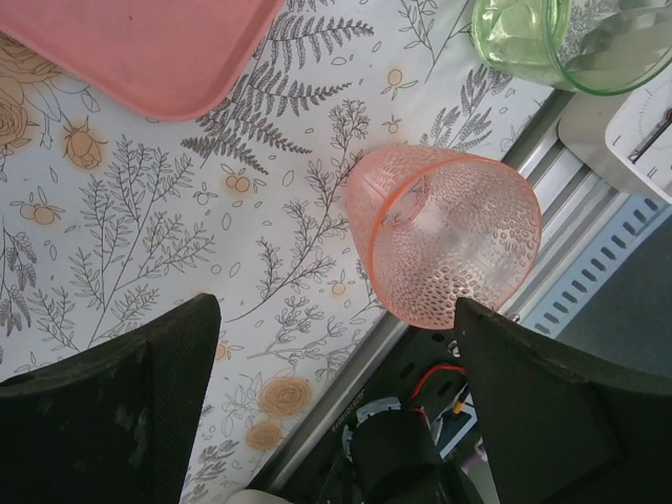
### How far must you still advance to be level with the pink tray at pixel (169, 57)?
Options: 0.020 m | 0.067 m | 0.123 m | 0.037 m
0.123 m

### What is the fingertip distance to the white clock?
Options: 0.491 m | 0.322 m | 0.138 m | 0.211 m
0.211 m

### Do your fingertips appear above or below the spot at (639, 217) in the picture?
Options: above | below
below

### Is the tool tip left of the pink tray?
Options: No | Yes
No

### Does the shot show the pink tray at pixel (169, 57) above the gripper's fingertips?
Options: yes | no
yes

